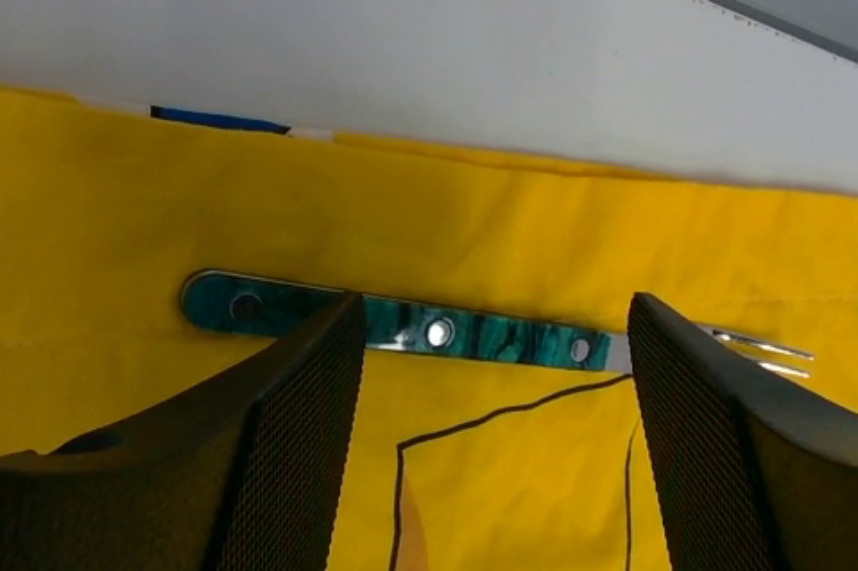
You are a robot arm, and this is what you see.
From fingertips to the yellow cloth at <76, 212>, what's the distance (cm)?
around 8.1 cm
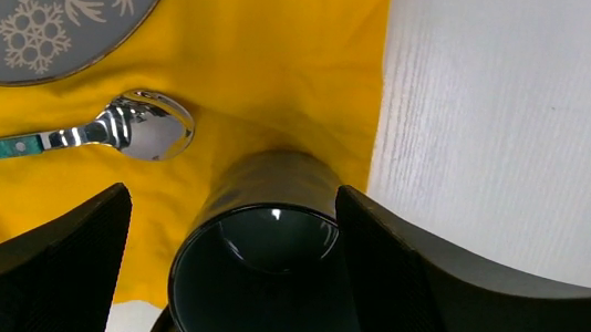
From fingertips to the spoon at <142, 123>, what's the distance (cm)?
around 9.4 cm
